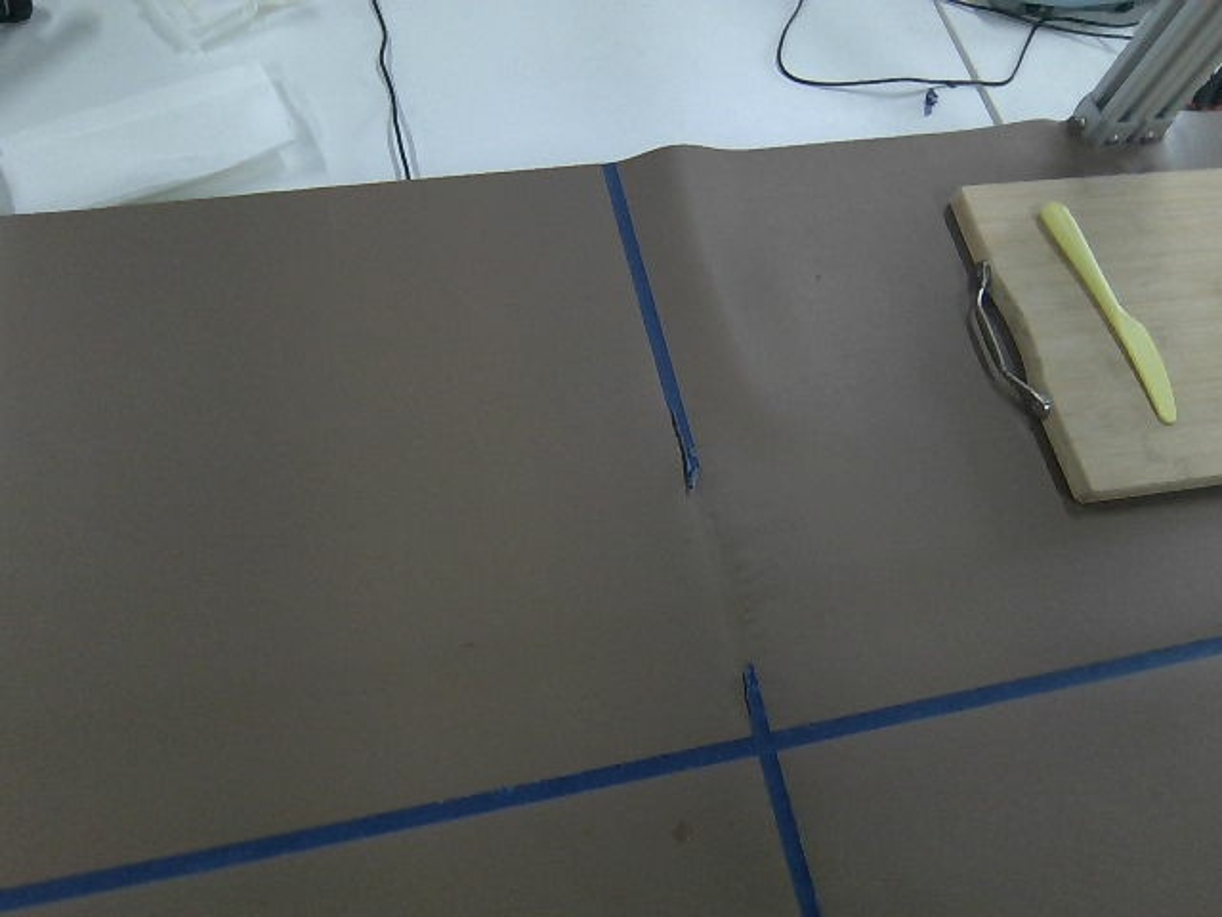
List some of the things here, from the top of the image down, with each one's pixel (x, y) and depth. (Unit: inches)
wooden cutting board: [1158, 237], 24.3 in
yellow plastic knife: [1142, 352], 22.5 in

